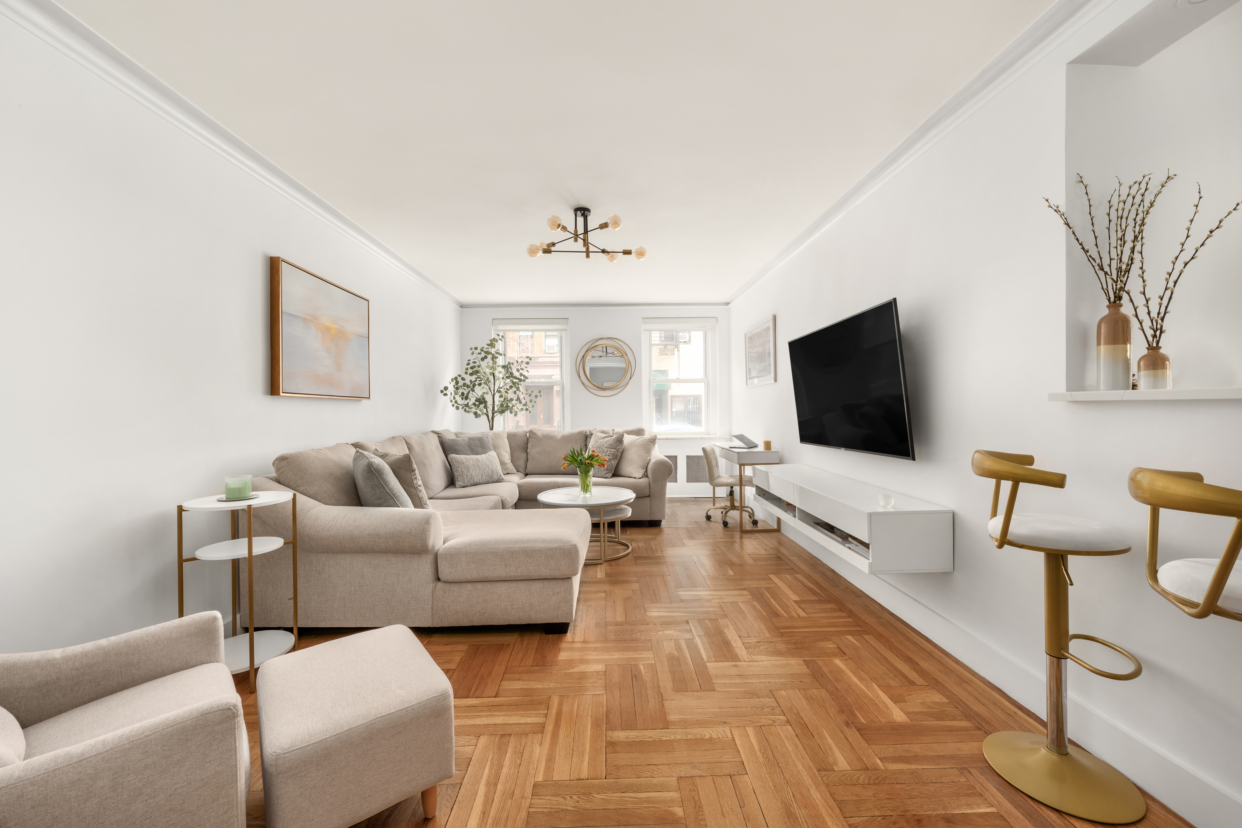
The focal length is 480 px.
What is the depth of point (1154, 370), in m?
1.499
